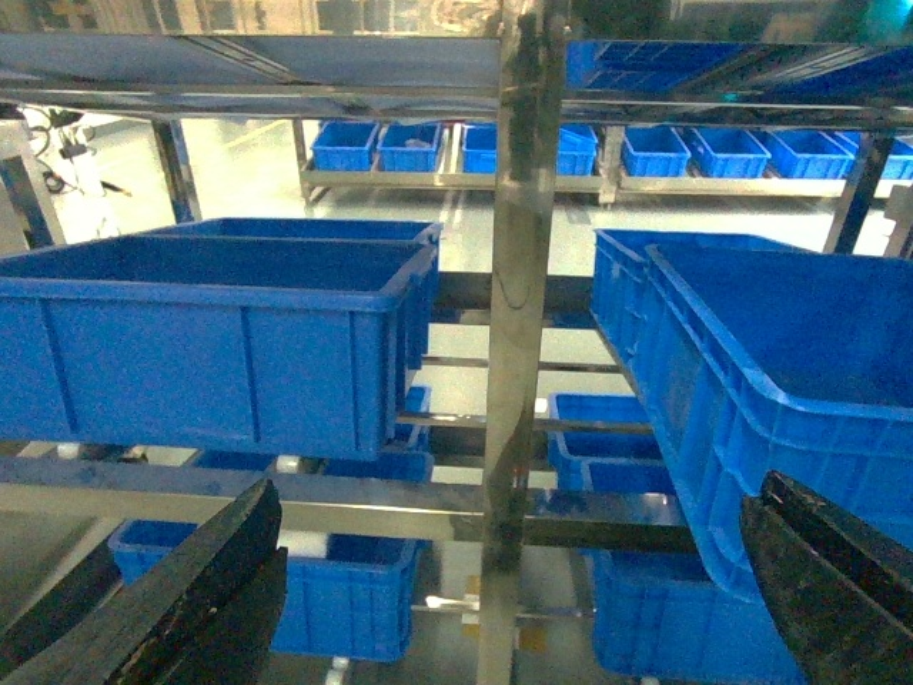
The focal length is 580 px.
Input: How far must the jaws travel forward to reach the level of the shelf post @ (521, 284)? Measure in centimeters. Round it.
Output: 30 centimeters or so.
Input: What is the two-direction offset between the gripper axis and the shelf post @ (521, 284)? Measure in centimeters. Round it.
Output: You'd move 3 centimeters to the right and 9 centimeters down.
